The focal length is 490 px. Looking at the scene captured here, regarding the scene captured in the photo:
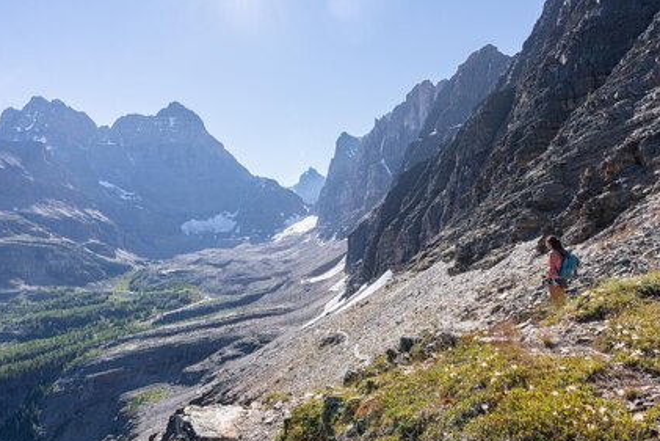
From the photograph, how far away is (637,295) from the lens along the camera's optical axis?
52.6 ft

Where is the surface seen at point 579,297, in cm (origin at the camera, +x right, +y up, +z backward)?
(920, -286, -1791)

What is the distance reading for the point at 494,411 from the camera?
975cm

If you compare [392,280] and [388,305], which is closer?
[388,305]

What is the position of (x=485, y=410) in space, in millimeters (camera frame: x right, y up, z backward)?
(3290, -4030, -10180)

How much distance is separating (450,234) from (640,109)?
96.1 ft

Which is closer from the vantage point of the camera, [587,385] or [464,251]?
[587,385]

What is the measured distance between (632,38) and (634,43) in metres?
2.98

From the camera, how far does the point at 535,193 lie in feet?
167

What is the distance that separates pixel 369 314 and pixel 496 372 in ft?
161

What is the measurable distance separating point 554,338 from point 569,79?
64.3m

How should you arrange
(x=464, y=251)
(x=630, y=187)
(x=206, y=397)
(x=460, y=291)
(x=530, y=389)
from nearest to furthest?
(x=530, y=389), (x=630, y=187), (x=460, y=291), (x=464, y=251), (x=206, y=397)

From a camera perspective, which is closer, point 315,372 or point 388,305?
point 315,372

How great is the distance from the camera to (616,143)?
45969 mm

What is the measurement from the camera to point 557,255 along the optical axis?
18.5m

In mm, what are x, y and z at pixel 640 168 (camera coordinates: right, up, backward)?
(23442, 3846, -37035)

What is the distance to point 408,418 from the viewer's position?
11.7 metres

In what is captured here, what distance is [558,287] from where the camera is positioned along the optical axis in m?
18.8

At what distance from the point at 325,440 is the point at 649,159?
34.6 meters

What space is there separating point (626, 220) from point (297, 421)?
25055mm

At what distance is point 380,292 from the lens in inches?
2877

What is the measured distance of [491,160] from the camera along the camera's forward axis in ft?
248

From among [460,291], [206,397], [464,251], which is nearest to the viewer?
[460,291]
